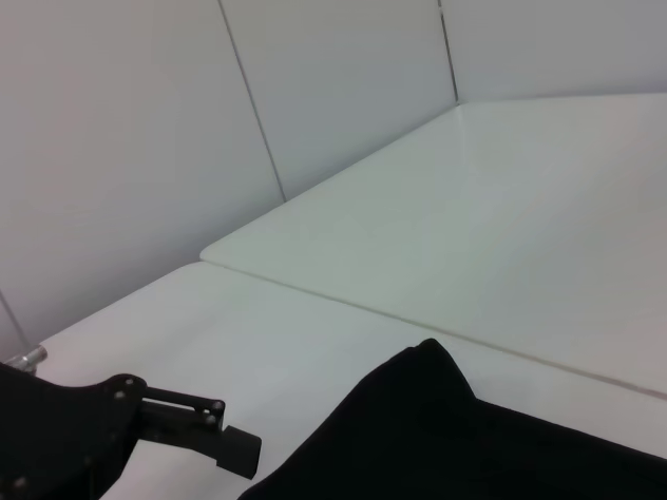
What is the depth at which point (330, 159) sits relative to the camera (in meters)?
1.02

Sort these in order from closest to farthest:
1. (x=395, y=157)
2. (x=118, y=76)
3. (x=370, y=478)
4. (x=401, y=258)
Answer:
(x=370, y=478), (x=401, y=258), (x=118, y=76), (x=395, y=157)

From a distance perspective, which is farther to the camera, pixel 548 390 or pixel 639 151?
pixel 639 151

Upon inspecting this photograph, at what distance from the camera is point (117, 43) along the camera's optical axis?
79.5 centimetres

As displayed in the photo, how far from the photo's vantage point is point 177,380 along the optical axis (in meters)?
0.58

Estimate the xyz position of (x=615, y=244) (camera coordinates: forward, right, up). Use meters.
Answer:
(0.570, 0.251, 0.005)

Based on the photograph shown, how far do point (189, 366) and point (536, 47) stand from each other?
73.7 centimetres

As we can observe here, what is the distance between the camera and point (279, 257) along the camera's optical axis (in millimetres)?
766

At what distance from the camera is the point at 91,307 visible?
2.773 ft

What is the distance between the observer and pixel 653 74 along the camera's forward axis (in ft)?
2.95

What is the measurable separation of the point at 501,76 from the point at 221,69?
0.47 m

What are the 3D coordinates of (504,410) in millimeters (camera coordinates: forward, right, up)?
(419, 112, -105)

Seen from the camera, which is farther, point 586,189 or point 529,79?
point 529,79

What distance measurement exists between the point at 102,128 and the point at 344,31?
1.309 ft

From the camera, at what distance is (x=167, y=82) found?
2.762 feet

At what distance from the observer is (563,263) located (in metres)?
0.57

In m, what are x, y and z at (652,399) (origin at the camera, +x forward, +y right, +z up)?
(0.394, 0.196, -0.092)

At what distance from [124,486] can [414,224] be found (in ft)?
1.37

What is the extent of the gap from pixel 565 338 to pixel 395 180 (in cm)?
45.5

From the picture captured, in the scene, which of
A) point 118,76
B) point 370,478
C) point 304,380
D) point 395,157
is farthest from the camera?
point 395,157

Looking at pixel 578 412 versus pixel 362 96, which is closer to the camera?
pixel 578 412

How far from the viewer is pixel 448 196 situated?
781mm

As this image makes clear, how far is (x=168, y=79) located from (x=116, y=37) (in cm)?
7.9
